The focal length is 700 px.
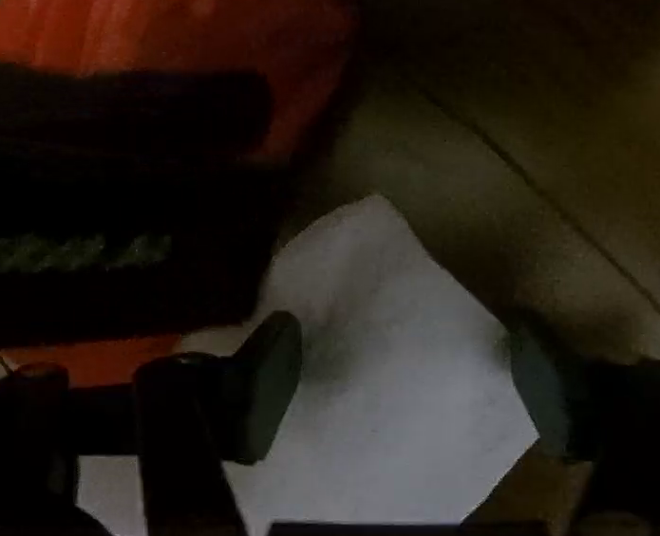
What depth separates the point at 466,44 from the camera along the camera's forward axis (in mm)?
167

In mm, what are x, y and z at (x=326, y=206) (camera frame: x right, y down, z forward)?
(-1, -15, 176)

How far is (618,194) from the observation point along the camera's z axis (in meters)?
0.16

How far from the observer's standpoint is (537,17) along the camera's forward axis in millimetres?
163

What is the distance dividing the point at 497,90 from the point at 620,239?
4.8 cm

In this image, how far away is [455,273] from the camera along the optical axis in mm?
169

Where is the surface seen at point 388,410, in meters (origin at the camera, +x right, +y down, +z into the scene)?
(0.013, 0.034, 0.165)

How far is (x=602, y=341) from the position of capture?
0.539 feet

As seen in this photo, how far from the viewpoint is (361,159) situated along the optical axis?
0.17 m

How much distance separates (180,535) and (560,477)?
0.13 m

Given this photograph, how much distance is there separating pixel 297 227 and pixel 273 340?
5.0cm

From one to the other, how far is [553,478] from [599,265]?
0.05 metres

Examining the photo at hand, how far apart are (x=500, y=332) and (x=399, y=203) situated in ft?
0.13

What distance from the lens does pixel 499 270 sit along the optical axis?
0.552ft

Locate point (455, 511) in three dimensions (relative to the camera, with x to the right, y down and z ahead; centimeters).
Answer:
(2.9, 6.0, 16.4)

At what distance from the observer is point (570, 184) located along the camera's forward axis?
16.3 centimetres

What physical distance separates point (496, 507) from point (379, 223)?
3.03 inches

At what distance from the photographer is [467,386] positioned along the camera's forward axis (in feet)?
0.53
